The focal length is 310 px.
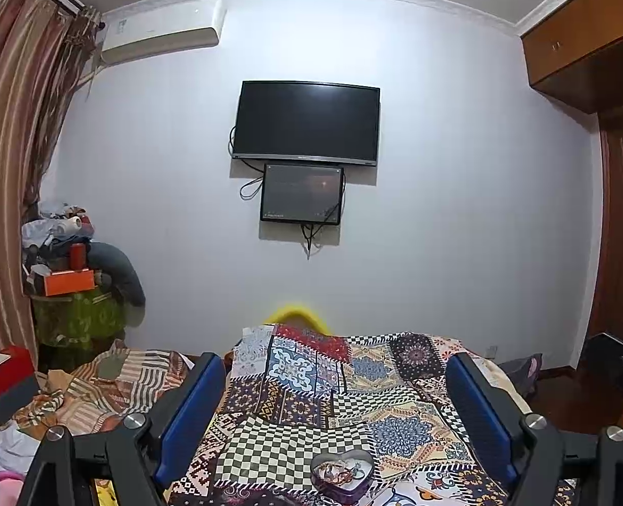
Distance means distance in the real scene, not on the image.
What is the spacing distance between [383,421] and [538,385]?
6.104 ft

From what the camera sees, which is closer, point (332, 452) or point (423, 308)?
point (332, 452)

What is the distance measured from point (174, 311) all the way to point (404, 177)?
4.816ft

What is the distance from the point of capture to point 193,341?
166.5cm

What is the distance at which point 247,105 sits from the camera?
1483 mm

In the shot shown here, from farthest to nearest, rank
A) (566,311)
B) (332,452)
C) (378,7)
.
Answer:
(566,311) > (378,7) > (332,452)

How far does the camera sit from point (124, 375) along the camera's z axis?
92.3 centimetres

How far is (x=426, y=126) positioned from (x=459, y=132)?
8.03 inches

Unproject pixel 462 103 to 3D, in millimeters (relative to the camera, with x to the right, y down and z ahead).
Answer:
(859, -894, 1538)

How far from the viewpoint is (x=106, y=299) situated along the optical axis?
141.8 centimetres

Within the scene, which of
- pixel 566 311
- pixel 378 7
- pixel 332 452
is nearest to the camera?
pixel 332 452

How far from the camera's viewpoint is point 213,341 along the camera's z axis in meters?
1.666

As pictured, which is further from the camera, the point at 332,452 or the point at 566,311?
the point at 566,311

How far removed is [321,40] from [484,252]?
61.38 inches

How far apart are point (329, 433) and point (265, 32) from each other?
1.944m

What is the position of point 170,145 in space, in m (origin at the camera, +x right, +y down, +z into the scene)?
(-0.799, -0.609, 1.568)

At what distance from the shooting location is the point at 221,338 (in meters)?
1.665

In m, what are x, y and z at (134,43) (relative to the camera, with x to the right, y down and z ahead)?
(-1.122, -1.314, 1.396)

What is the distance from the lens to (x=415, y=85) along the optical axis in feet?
5.031

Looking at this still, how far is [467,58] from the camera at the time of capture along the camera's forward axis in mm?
1506

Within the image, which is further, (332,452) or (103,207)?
(103,207)

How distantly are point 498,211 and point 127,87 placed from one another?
240.2 centimetres

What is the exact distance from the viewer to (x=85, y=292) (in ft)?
4.073
